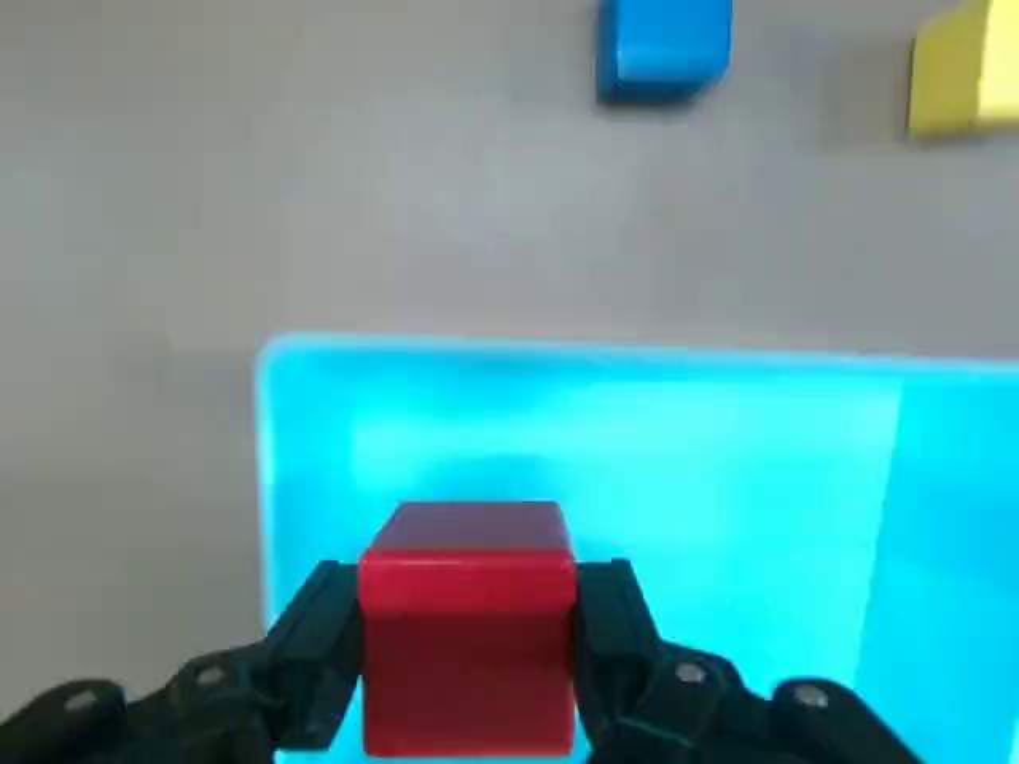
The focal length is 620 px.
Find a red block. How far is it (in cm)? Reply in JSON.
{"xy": [467, 621], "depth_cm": 12.4}
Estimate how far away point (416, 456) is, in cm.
33.4
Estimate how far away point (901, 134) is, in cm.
31.2
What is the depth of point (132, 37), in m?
0.293
